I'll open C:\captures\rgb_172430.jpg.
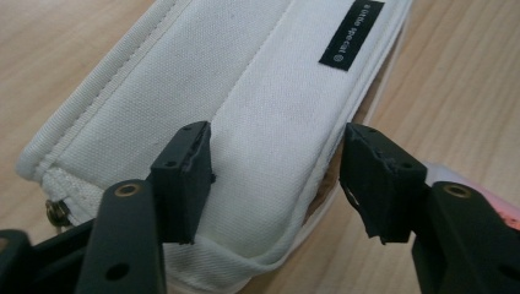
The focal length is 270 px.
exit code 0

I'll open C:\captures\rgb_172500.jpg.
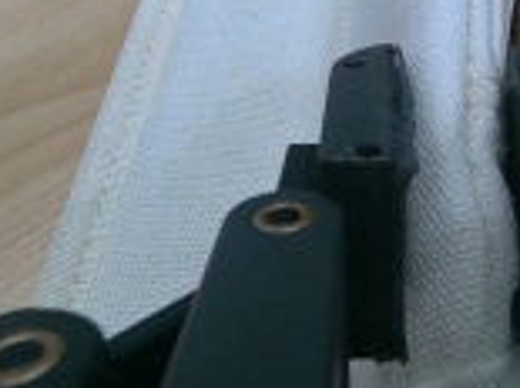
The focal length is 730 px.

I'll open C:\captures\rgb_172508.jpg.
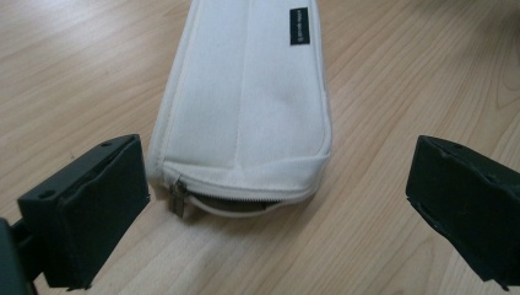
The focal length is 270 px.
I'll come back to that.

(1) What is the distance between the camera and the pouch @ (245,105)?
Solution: That's 183 millimetres.
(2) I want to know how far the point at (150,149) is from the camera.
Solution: Estimated at 172 millimetres.
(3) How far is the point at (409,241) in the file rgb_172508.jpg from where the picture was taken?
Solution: Somewhere near 163 millimetres.
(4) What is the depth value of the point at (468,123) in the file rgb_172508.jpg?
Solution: The point at (468,123) in the file rgb_172508.jpg sits about 211 millimetres away.
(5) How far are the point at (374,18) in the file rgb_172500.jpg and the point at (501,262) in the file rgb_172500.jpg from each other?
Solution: The distance is about 83 millimetres.
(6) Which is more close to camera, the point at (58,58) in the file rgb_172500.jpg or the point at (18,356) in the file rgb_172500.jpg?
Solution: That's the point at (18,356) in the file rgb_172500.jpg.
